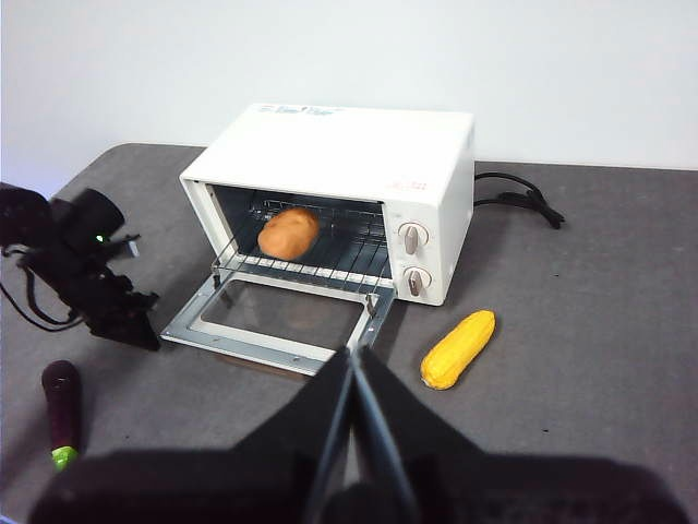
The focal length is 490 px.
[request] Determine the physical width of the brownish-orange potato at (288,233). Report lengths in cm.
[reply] 8.5cm
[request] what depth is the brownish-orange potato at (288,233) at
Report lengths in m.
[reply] 0.665m
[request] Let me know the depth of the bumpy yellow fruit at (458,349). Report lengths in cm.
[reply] 60.0cm
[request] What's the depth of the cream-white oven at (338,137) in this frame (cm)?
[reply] 68.0cm
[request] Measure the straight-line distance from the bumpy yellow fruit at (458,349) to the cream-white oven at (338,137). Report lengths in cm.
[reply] 32.7cm
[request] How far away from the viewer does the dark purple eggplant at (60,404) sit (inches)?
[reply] 24.6in
